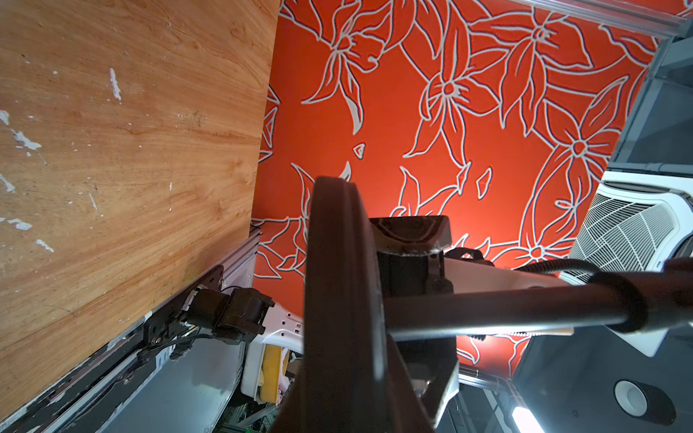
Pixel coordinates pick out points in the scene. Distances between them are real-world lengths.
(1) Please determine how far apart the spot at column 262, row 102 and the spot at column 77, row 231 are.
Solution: ~43.8 centimetres
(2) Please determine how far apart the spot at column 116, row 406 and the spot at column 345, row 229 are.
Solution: ~50.7 centimetres
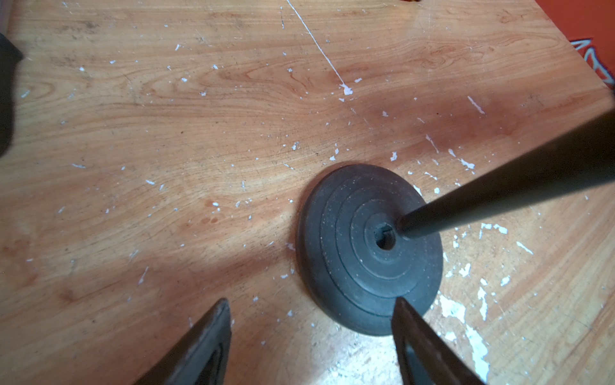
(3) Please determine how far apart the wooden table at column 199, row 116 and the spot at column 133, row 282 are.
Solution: ~10.9 centimetres
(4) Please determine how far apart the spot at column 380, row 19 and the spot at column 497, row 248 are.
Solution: ~27.2 centimetres
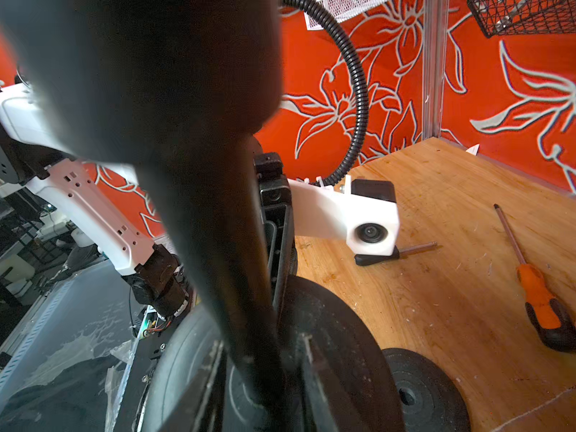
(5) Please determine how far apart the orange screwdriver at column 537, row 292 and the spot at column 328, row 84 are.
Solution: ~56.3 centimetres
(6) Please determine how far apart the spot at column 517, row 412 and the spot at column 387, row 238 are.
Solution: ~25.3 centimetres
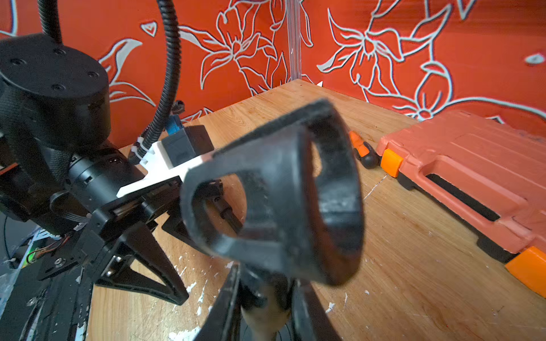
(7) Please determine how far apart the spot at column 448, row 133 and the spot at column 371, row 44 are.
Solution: ~33.2 centimetres
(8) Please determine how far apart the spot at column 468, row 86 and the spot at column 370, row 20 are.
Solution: ~27.4 centimetres
